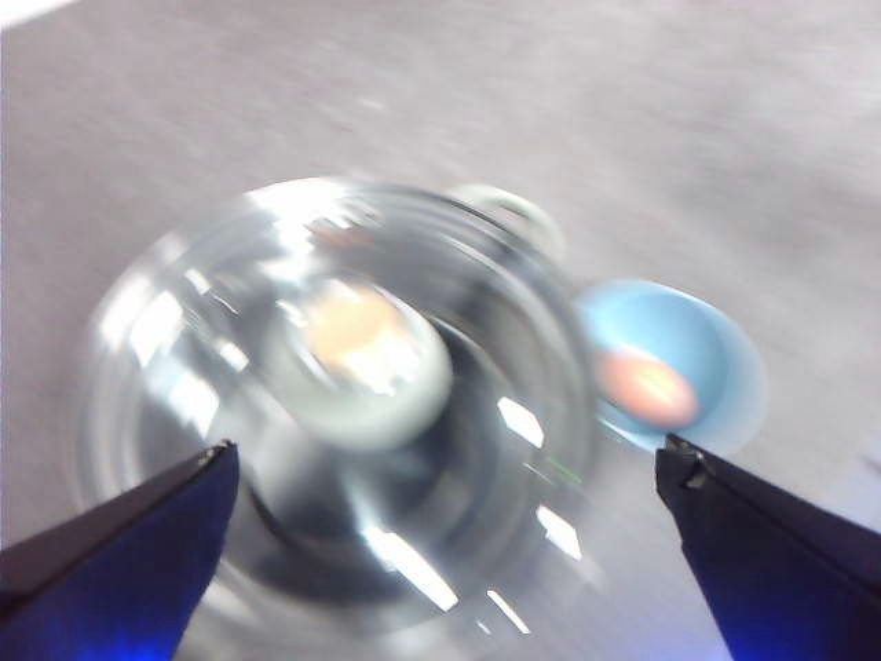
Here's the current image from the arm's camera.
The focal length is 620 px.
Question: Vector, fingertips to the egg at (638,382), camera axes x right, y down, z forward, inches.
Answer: (4.9, 0.3, 11.0)

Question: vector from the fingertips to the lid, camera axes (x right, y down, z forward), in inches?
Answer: (-1.0, -0.8, 4.5)

